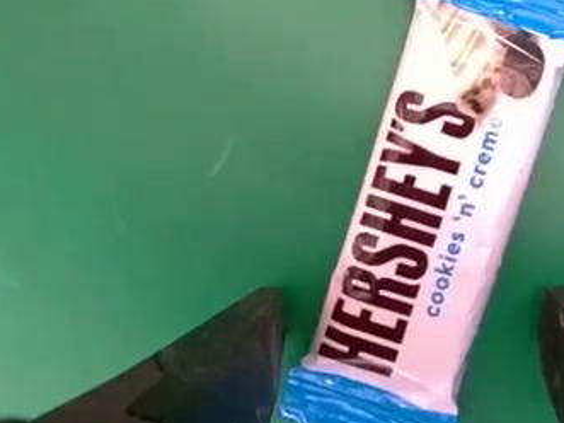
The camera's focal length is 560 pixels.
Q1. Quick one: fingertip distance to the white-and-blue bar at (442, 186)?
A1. Roughly 2.7 centimeters

